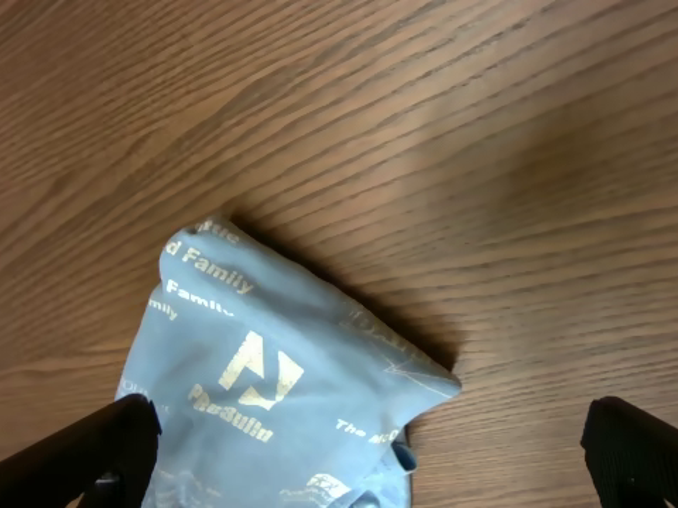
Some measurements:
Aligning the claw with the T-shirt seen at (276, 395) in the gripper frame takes 5.2 cm left and 10.5 cm down.
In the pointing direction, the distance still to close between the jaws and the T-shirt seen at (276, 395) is 12.4 cm.
